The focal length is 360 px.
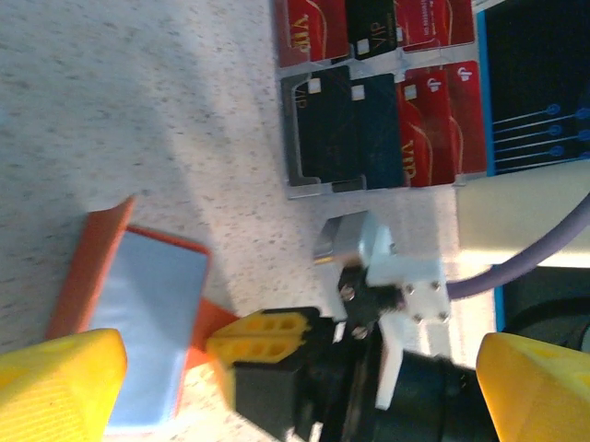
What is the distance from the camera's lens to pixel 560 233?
0.122m

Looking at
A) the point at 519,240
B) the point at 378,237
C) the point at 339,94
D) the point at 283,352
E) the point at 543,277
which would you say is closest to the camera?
the point at 378,237

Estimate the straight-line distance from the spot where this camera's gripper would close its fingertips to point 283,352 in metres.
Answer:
0.098

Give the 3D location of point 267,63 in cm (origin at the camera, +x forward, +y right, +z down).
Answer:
(27.5, -2.1, -12.0)

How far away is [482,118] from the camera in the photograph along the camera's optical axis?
27.6cm

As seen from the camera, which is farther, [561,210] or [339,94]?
[561,210]

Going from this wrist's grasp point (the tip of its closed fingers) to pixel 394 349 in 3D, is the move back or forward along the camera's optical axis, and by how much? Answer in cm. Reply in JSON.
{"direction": "forward", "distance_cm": 6.2}

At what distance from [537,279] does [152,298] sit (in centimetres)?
66.0

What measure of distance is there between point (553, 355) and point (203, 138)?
0.685 feet

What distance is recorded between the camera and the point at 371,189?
26.6 centimetres

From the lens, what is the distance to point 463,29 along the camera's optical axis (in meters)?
0.277

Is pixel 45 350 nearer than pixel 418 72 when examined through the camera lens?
Yes

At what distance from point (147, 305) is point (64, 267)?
4.3cm

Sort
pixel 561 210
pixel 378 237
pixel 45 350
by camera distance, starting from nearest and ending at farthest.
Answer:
pixel 45 350, pixel 378 237, pixel 561 210

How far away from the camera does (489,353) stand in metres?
0.089

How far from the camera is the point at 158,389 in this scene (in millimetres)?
187

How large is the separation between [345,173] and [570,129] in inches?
21.71

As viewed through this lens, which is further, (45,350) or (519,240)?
(519,240)

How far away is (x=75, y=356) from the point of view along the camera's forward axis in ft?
0.241

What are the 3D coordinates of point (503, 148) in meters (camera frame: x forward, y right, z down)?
(0.662, 0.388, -0.134)

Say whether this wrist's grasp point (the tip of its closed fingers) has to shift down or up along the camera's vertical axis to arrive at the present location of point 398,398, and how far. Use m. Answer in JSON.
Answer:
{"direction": "down", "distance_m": 0.051}

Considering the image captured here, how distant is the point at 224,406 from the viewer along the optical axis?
0.745ft

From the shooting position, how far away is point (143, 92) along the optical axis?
0.673ft

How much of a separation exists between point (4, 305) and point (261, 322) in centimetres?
12.4

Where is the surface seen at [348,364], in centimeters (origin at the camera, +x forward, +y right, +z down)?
(17.5, 2.6, 7.0)

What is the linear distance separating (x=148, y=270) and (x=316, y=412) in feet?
0.380

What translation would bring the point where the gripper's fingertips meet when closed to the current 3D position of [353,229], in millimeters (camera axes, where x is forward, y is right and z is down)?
(69, 25, -30)
